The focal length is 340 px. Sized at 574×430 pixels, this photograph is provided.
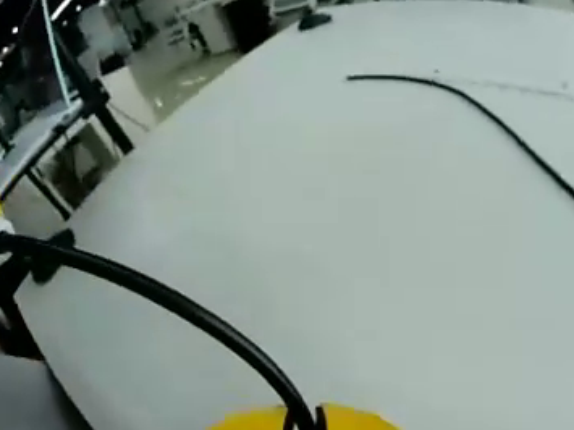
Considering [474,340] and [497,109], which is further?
[497,109]

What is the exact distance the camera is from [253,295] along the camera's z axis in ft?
0.92

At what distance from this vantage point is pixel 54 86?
504 mm

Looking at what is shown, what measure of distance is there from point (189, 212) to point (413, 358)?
296mm

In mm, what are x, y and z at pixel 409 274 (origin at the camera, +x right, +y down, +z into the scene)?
(92, 43, 242)

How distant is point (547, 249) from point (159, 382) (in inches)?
13.06

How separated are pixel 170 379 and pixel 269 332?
0.307 ft

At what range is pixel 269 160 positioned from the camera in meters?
0.42

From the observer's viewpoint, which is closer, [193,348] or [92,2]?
[193,348]

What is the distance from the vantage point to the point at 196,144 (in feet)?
1.73

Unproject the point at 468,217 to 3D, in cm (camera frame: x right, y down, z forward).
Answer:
(15.1, 0.0, 25.9)

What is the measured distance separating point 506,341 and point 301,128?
13.98 inches

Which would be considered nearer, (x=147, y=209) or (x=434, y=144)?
(x=434, y=144)

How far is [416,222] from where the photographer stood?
27.5 cm

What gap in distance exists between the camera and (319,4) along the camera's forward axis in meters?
2.58

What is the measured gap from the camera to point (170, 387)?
23.9 centimetres

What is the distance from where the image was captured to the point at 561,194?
0.24m

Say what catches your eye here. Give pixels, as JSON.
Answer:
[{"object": "cable", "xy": [183, 307]}]
